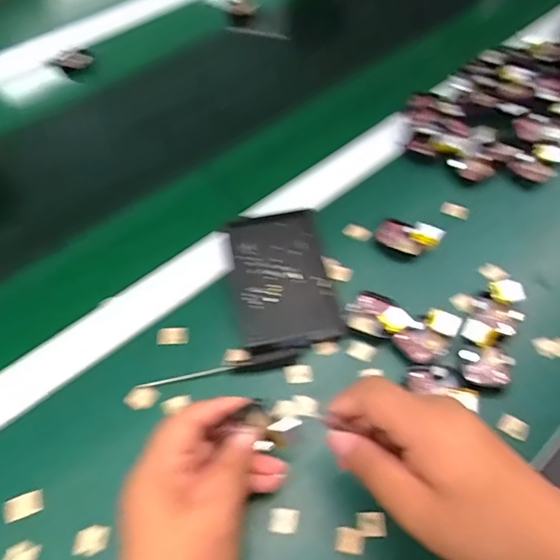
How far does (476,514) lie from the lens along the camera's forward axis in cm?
24.2

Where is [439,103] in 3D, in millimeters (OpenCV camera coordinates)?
(189, -209, 568)

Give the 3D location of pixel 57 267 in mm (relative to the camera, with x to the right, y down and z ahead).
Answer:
(-376, -22, 811)

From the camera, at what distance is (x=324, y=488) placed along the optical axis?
36.2 centimetres

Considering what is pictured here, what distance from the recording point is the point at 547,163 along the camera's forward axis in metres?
0.522

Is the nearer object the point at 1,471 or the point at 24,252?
the point at 1,471

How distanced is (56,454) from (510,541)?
371 millimetres

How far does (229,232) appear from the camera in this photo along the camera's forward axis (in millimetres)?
462

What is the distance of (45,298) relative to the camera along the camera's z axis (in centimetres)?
80.8

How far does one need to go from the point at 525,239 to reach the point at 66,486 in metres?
0.558

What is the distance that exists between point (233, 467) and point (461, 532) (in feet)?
0.460

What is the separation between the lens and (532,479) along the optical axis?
0.862ft

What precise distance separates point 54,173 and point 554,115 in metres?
0.751

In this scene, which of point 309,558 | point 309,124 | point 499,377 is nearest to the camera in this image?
point 309,558

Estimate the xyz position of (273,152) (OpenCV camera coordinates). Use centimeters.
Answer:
(-1.6, -29.3, 110.4)

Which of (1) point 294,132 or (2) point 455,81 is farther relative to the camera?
(1) point 294,132

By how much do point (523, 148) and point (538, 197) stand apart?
0.058 meters

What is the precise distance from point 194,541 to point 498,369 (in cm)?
27.1

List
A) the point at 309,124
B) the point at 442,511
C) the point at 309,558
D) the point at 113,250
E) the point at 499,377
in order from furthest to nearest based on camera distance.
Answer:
the point at 309,124, the point at 113,250, the point at 499,377, the point at 309,558, the point at 442,511

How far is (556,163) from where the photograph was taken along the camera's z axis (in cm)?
51.7

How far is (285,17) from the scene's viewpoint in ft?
3.115

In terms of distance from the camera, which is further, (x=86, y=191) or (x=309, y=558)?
(x=86, y=191)

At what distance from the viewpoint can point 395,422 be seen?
0.268m
